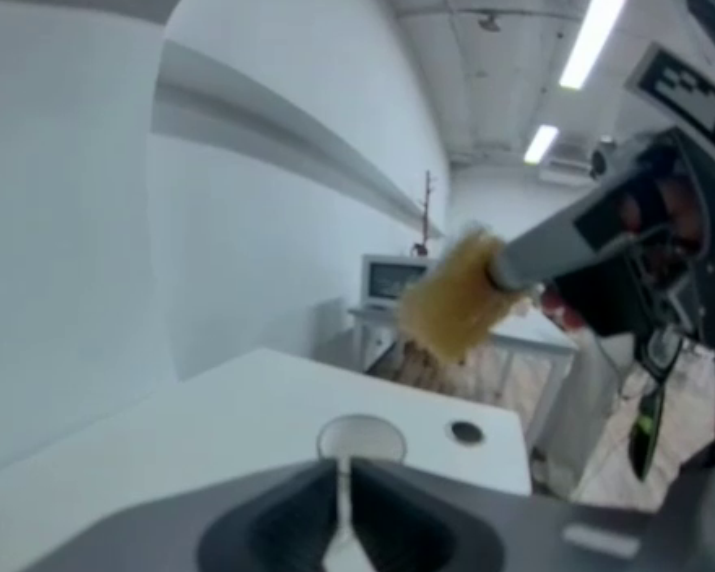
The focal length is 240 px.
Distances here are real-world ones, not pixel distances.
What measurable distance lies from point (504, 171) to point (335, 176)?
5070mm

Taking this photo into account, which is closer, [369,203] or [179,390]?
[179,390]

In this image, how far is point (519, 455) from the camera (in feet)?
0.809

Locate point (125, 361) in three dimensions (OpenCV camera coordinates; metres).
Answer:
(-0.392, 0.109, 0.299)

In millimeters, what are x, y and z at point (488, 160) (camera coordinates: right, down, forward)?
(2657, -2664, 4659)

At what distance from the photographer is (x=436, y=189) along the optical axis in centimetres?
346.8

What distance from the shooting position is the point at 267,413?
328mm

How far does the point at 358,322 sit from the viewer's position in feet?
3.627

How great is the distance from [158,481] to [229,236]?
25.97 inches

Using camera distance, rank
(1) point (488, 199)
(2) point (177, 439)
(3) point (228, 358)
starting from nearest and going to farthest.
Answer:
(2) point (177, 439) → (3) point (228, 358) → (1) point (488, 199)

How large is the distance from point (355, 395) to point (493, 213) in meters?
5.536

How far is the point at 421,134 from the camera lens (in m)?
2.371

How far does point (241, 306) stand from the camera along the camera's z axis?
0.745m

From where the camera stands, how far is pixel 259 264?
0.808 m

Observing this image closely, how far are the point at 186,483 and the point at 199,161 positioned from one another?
724 mm

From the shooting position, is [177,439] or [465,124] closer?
[177,439]

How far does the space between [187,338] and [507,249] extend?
71.4 cm

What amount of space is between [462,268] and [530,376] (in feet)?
9.383

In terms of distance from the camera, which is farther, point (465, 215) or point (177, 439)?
point (465, 215)

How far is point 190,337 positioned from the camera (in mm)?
574

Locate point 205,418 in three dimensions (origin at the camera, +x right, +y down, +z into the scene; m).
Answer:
(-0.234, 0.195, 0.296)

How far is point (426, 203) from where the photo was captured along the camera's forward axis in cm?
200.1

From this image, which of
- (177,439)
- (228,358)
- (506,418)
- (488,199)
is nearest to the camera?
(177,439)
